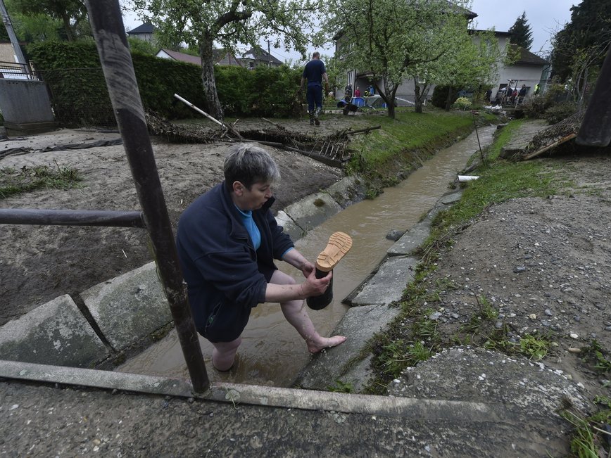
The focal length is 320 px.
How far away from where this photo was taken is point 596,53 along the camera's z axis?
10480 millimetres

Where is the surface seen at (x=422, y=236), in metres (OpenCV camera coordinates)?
(1.74, 0.10, 4.65)

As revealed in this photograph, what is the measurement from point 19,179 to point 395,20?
49.4ft

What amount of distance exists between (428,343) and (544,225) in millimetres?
2396

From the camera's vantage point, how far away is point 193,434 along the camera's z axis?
154 centimetres

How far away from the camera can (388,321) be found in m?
2.65

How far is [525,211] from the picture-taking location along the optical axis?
4004mm

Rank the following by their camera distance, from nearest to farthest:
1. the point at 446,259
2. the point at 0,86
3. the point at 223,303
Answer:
the point at 223,303 < the point at 446,259 < the point at 0,86

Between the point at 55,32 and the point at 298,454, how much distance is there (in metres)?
41.7

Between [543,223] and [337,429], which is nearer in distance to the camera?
[337,429]

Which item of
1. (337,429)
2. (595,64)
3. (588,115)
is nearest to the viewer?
(588,115)

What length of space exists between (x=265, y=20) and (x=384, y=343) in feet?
36.0

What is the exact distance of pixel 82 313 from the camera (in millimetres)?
2878

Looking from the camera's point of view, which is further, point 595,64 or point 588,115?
point 595,64

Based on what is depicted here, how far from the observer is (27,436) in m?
1.57

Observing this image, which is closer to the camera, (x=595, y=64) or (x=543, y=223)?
(x=543, y=223)

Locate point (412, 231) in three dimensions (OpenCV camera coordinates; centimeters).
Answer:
(168, 3, 494)

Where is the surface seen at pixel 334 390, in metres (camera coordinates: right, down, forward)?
(0.19, 1.05, 2.05)

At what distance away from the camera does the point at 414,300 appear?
2.80m

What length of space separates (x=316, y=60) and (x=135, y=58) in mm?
5969

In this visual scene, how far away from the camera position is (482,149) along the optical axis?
12278mm

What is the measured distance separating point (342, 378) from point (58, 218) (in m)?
1.92

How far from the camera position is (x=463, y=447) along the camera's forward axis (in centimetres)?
140
